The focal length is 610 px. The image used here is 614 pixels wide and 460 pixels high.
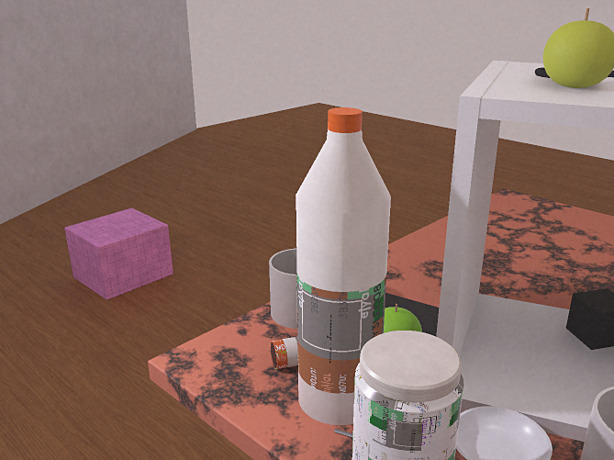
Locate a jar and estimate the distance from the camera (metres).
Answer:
(406,425), 0.451 metres

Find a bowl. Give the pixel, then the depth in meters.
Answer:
(502, 442), 0.588 meters

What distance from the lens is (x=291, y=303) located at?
2.536 feet

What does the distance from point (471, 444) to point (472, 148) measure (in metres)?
0.285

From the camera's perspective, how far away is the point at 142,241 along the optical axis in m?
2.818

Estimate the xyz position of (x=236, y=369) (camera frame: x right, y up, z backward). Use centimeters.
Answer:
(-8.2, -16.2, -70.7)

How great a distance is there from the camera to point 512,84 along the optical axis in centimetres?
57.0

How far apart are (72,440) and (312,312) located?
5.465 feet

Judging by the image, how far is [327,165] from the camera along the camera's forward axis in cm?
53.5

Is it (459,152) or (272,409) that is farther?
(272,409)

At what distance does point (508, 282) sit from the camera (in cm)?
90.0

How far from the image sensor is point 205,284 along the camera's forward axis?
9.530 feet

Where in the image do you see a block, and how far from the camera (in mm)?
(600, 319), 692 mm

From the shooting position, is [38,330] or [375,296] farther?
[38,330]

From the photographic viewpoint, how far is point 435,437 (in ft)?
1.505

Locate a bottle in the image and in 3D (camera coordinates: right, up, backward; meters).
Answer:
[339,267], at (0.029, -0.034, -0.547)

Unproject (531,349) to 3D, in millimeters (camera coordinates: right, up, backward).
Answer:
(265, -140, -710)

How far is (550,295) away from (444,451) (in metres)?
0.467

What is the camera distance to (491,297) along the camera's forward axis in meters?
0.825

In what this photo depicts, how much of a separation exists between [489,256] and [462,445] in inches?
18.16
